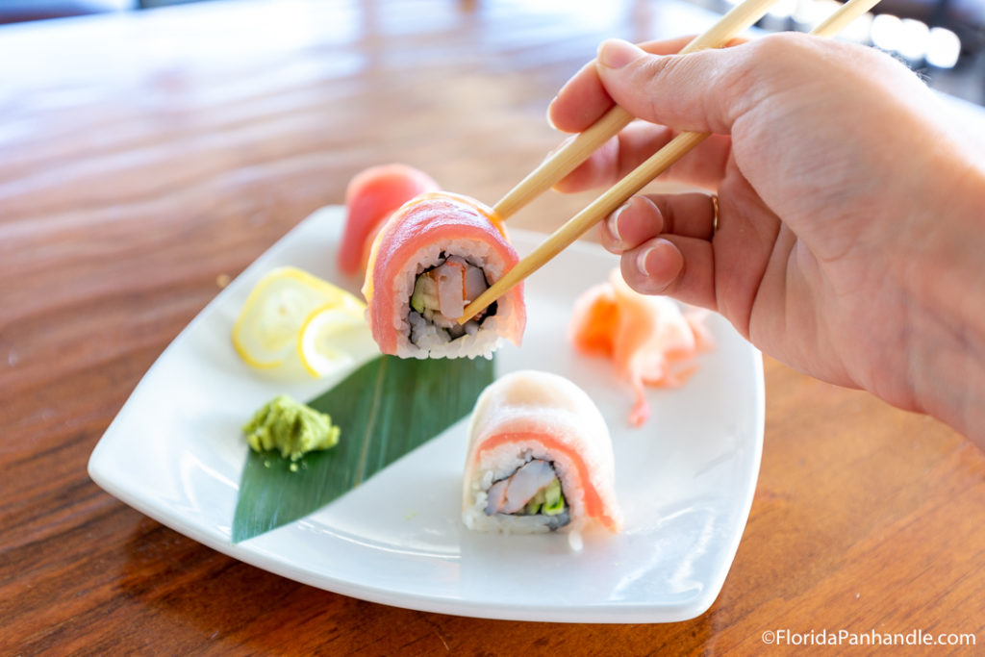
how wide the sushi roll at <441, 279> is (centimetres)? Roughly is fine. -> 4 cm
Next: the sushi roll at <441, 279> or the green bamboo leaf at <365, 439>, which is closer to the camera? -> the sushi roll
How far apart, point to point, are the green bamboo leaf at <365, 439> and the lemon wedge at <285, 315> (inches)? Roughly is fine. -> 2 in
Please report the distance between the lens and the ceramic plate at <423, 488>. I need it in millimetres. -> 364 mm
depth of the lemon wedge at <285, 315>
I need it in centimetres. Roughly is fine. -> 42 cm
